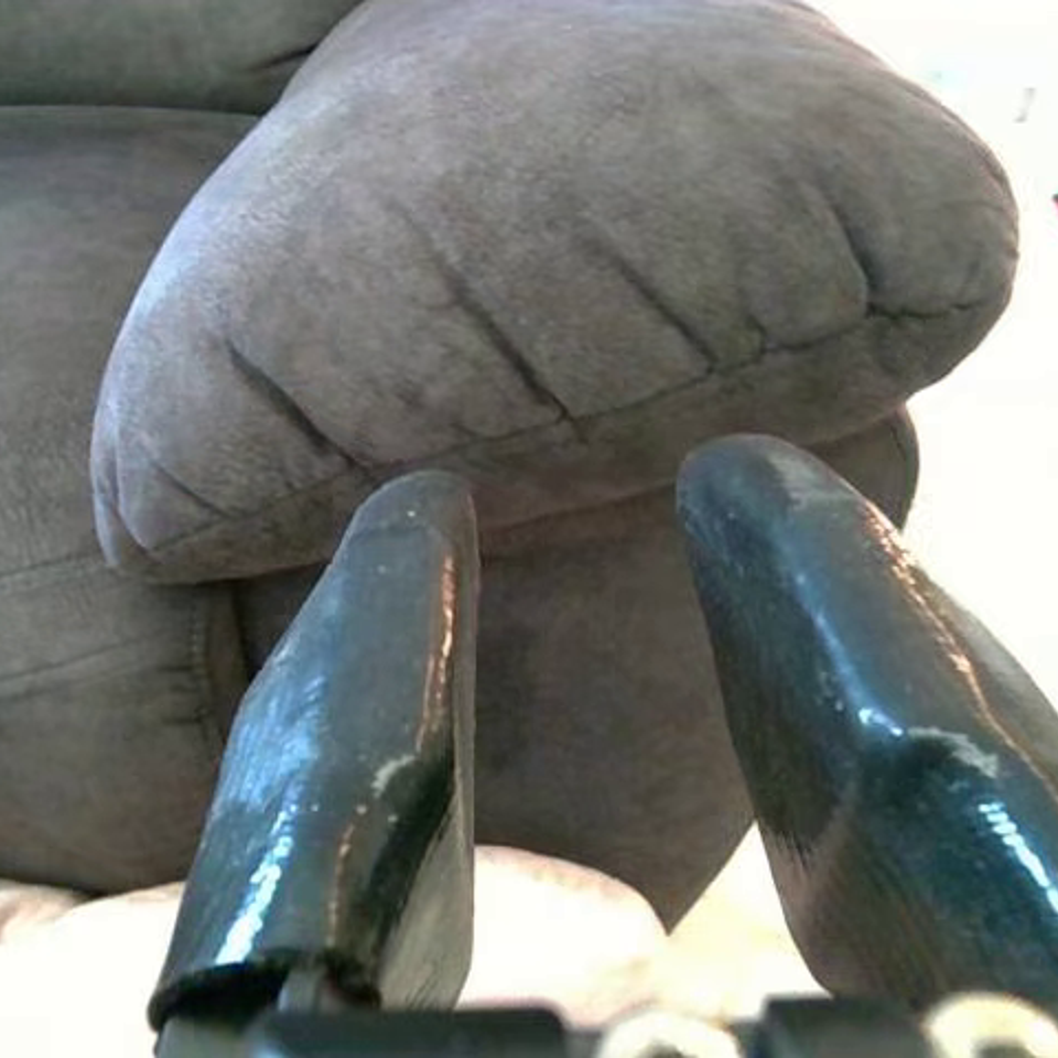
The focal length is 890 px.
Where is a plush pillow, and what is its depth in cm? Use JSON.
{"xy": [525, 247], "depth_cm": 20.0}
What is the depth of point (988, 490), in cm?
98.8
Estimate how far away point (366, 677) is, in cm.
6.1
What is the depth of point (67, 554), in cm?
30.3
